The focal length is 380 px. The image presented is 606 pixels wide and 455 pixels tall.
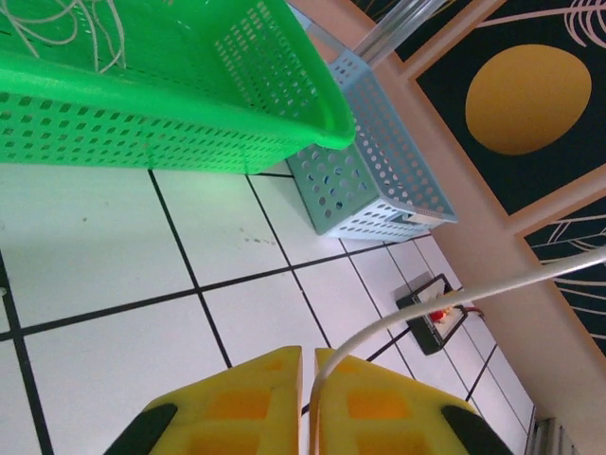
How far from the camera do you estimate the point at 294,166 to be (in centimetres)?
40.5

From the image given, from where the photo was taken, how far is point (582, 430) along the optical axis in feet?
1.92

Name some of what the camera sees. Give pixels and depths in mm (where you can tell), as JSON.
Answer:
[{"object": "white cable", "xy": [456, 299]}, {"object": "green basket", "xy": [142, 142], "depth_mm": 214}]

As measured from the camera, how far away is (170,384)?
20.1 cm

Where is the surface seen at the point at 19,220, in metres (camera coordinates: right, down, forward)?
(-0.144, -0.005, 0.189)

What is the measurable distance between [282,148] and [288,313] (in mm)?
131

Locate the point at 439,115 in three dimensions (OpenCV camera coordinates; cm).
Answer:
(25.7, -21.2, 69.2)

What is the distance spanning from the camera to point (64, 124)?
172 millimetres

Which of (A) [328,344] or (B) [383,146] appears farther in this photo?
(B) [383,146]

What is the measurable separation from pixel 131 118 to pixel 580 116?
0.65 meters

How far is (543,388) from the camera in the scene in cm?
61.2

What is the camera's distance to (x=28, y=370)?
0.528 ft

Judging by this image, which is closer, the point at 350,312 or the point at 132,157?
the point at 132,157

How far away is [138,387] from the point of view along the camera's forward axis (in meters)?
0.19

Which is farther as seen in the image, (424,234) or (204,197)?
(424,234)

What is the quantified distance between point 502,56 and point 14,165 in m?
0.70

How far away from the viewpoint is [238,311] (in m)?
0.26

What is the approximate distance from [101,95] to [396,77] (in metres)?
0.69
